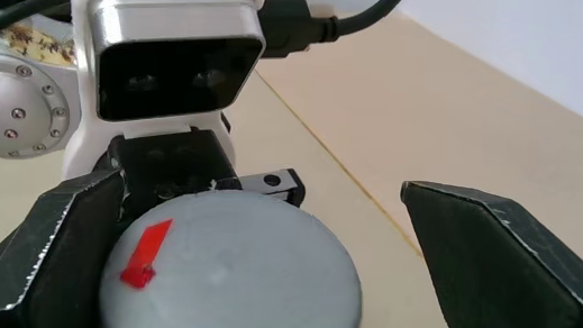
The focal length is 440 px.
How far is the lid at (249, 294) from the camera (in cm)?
7.9
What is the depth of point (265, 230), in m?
0.089
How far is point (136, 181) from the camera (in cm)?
13.3
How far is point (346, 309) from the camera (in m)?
0.079
